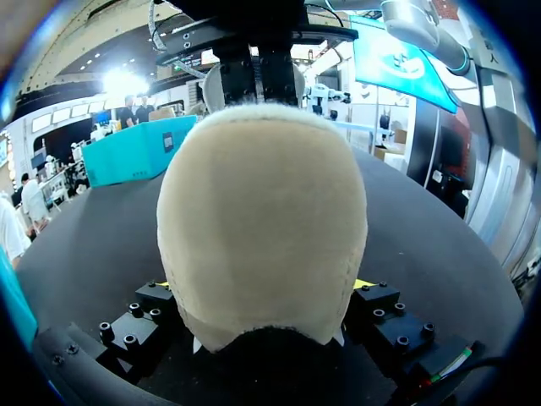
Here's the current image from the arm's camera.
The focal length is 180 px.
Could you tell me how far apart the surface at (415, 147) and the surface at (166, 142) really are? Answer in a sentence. As the crow flies, the surface at (415, 147) to the surface at (166, 142) is 6.7 feet.
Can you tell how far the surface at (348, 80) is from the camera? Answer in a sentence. The surface at (348, 80) is at a depth of 12.0 feet.
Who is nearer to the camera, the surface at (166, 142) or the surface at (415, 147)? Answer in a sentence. Checking the surface at (166, 142) against the surface at (415, 147), the one with less depth is the surface at (166, 142).
